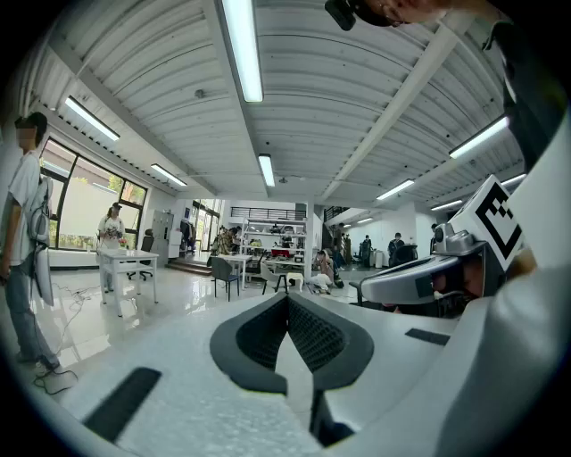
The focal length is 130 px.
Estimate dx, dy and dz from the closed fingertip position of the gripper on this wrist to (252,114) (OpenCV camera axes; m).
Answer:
(-0.472, -1.632, 1.444)

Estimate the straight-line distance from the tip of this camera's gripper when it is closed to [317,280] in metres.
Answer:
3.43

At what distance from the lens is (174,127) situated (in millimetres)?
1561

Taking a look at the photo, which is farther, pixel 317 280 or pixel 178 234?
pixel 178 234

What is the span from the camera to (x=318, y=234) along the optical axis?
5.68 meters

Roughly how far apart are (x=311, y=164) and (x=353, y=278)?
12.901ft

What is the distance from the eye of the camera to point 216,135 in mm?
1907

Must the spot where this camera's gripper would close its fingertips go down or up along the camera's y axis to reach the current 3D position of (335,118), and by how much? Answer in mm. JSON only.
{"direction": "up", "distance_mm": 1576}

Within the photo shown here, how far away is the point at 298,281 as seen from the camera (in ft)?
11.42

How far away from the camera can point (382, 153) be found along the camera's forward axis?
6.736 ft

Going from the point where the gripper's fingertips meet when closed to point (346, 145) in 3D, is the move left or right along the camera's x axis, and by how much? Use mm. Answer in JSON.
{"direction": "right", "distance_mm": 1078}

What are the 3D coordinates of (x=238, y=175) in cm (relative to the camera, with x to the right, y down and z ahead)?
(-122.4, -135.4, 333.8)

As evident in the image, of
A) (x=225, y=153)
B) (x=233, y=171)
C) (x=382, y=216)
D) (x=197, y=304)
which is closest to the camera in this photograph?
(x=197, y=304)

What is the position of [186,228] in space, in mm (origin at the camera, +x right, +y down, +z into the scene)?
(-4042, 99, 4798)

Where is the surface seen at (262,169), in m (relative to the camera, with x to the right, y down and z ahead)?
(-0.419, -1.083, 2.411)

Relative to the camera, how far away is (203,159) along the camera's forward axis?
2.58 m

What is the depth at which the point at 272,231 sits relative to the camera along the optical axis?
156.50 inches

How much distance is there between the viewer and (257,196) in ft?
14.73

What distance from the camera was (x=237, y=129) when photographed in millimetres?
1833

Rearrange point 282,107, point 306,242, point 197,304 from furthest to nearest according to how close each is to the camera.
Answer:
1. point 306,242
2. point 197,304
3. point 282,107

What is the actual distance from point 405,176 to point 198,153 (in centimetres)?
477.7

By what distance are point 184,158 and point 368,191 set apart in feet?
16.71

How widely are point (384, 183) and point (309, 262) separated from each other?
10.262 ft

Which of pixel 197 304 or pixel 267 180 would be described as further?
pixel 267 180

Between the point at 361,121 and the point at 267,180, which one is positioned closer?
the point at 361,121

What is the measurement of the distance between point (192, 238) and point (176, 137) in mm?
4304

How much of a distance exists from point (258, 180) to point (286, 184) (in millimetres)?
825
